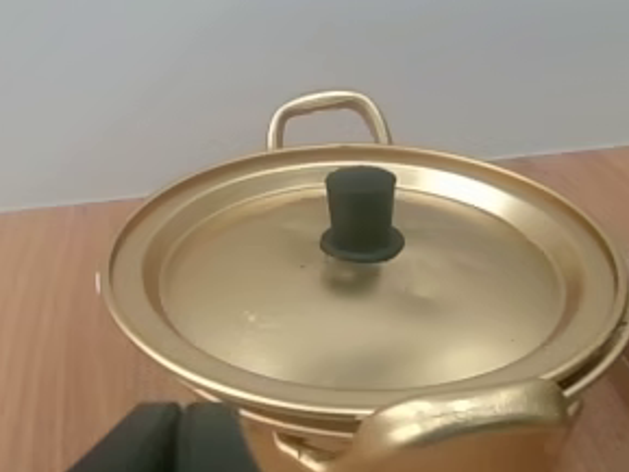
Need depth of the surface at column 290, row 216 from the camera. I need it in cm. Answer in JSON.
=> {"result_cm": 31.8}
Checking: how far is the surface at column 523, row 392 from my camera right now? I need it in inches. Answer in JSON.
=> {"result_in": 7.9}
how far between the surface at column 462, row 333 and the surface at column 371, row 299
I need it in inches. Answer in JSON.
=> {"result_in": 1.2}
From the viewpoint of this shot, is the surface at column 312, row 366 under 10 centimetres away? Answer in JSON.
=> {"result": false}
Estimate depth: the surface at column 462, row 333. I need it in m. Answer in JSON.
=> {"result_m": 0.253}
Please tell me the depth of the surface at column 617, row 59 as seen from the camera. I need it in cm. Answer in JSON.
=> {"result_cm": 49.0}
